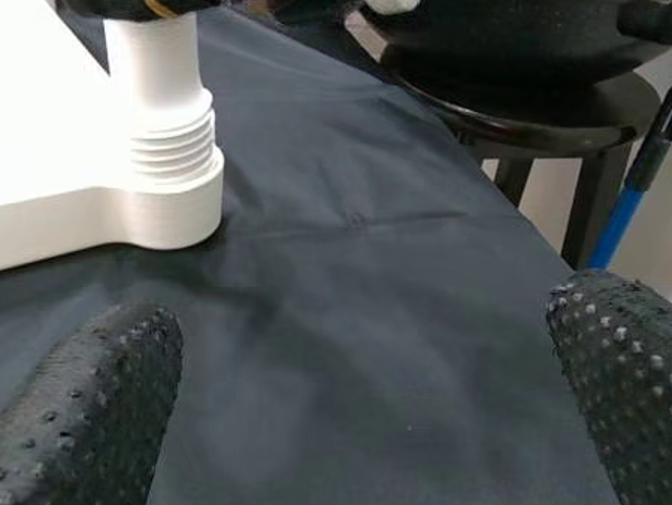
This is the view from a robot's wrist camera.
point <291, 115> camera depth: 0.441 m
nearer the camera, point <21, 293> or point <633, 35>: Point <21, 293>
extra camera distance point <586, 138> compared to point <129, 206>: 0.250 m
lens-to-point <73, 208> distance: 0.278 m
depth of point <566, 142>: 0.536 m
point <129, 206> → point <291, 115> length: 0.186 m
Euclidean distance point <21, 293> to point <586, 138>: 0.467 m
